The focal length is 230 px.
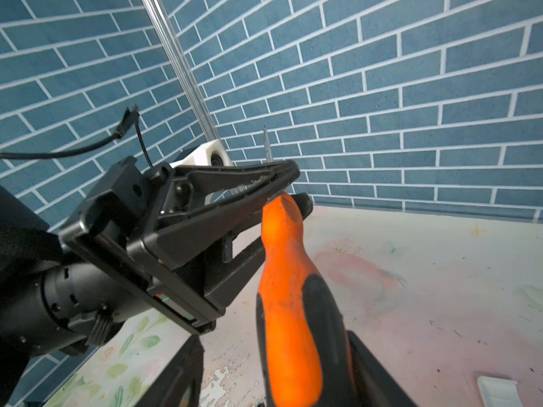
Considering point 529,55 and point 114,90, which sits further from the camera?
point 114,90

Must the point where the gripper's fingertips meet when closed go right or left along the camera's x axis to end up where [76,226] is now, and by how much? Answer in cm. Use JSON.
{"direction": "left", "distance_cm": 7.9}

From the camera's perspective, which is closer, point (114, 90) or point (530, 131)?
point (530, 131)

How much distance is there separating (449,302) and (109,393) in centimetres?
61.7

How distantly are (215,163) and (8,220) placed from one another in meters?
0.14

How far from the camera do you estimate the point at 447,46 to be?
0.38m

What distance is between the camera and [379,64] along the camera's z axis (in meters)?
0.44

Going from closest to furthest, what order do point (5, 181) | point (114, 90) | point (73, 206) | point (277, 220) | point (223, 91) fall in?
1. point (277, 220)
2. point (5, 181)
3. point (73, 206)
4. point (114, 90)
5. point (223, 91)

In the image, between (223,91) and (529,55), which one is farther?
(223,91)

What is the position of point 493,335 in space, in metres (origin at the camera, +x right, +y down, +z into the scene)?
(0.298, 0.165, 0.304)

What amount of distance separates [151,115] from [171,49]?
0.622 ft

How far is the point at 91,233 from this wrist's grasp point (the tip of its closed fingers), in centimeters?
8.8

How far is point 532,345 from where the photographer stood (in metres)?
0.28

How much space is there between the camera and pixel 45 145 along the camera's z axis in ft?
1.57

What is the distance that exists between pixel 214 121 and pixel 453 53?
2.037ft

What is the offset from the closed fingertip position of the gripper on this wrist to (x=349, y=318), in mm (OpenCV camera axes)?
(134, 129, 292)

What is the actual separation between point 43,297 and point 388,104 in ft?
1.80

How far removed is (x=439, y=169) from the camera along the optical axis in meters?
0.48

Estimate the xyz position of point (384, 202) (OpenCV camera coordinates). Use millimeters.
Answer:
(291, 0, 597)

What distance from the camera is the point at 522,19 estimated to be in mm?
325

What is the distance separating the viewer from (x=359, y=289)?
1.377 ft

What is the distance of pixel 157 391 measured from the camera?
2.45 inches

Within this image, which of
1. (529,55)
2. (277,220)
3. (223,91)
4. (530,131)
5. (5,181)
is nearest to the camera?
(277,220)

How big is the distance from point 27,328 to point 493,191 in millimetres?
663

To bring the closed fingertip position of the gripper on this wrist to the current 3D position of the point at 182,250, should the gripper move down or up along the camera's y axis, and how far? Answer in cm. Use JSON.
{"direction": "up", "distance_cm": 3.2}

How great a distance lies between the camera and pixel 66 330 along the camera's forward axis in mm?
133

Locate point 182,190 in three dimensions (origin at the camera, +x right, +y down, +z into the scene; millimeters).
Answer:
(-53, -7, 136)
